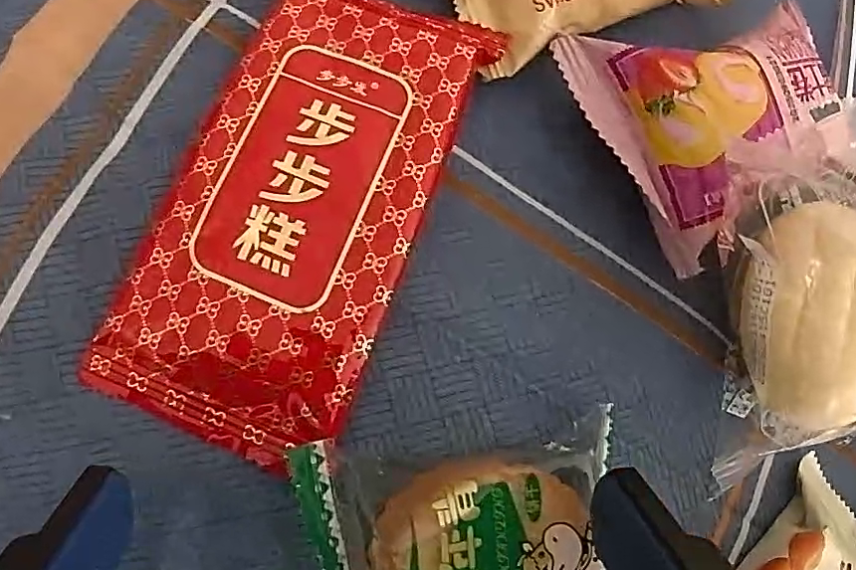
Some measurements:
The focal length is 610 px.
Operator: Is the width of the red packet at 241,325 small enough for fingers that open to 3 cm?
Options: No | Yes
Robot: No
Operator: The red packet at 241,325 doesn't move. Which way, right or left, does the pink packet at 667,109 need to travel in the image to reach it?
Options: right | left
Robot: left
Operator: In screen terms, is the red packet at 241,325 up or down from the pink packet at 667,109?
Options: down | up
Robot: down
